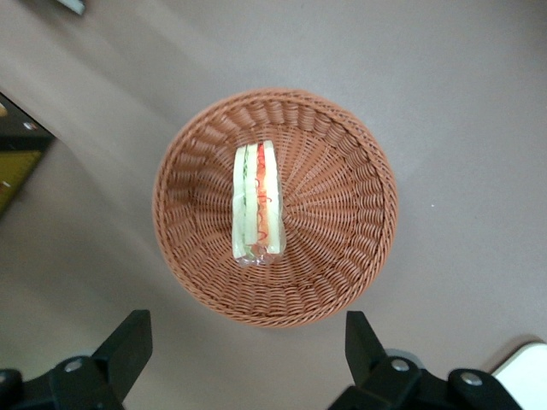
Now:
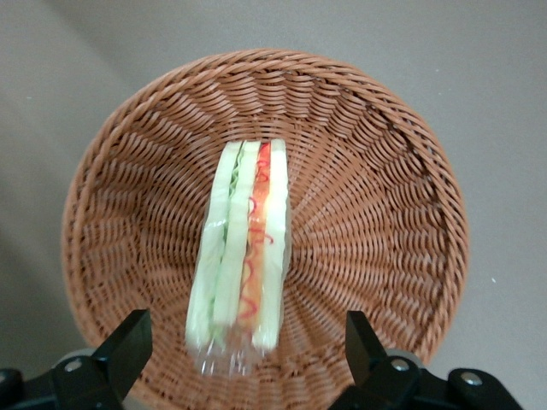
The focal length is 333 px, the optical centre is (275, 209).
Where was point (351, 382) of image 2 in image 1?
[341, 283]
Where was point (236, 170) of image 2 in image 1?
[245, 164]
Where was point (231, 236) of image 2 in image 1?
[248, 201]
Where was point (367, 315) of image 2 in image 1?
[347, 241]
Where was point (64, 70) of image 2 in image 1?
[132, 122]
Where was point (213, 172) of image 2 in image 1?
[232, 168]
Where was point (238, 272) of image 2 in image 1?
[255, 219]
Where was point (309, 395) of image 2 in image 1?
[318, 296]
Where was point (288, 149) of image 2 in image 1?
[275, 145]
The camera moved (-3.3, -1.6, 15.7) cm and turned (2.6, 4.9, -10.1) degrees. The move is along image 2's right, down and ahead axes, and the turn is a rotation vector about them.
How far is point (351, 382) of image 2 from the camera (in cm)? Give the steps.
In image 1: (341, 283)
Lens distortion: small
Corrected for the turn = (341, 283) rotated by (-2.6, -4.9, 10.1) degrees = (297, 306)
Disparity in y = 306 - 382 = -76 px
Pixels from centre = 306 - 209 = 97 px
Depth = (focal length * move down - pixels from centre * move ahead) / disparity = (333 * (-1.6) - 97 * 15.7) / (-76) = (-532.8 - 1522.9) / (-76) = -2055.7 / (-76) = 27.0 cm
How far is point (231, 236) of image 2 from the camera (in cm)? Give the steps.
In image 1: (248, 201)
Lens distortion: small
Corrected for the turn = (248, 201) rotated by (-2.6, -4.9, 10.1) degrees = (220, 209)
Disparity in y = 209 - 236 = -27 px
Pixels from centre = 209 - 209 = 0 px
Depth = (focal length * move down - pixels from centre * move ahead) / disparity = (333 * (-1.6) - 0 * 15.7) / (-27) = (-532.8 - 0) / (-27) = -532.8 / (-27) = 19.7 cm
